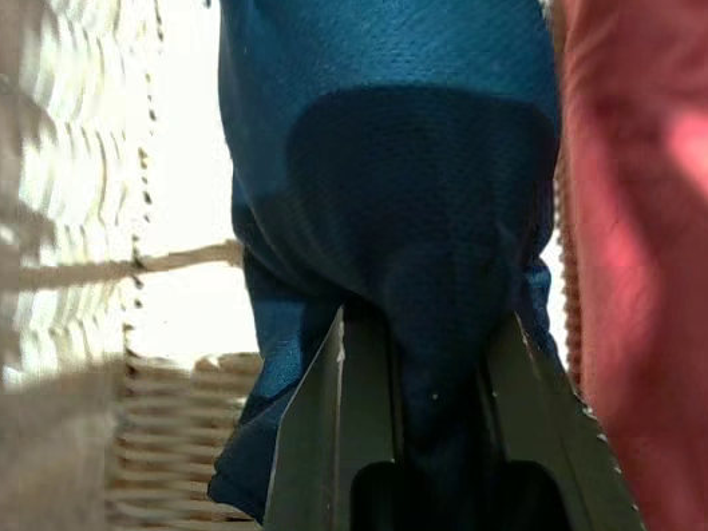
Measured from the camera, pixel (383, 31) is 7.0 cm away.
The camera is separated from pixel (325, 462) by 7.3 cm.
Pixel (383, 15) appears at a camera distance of 7.0 cm.
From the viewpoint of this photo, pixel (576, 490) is 6.7 cm away.
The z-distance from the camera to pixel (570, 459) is 7.1 cm.
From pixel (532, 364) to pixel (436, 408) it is 1.7 cm.
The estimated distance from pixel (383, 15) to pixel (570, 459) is 6.5 cm.
